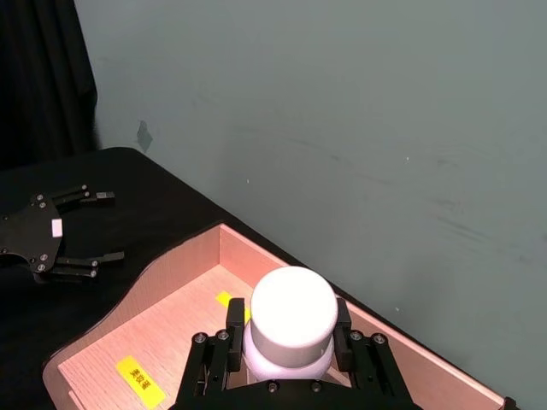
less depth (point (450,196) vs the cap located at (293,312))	cap located at (293,312)
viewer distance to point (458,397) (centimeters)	23
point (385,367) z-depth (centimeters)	12
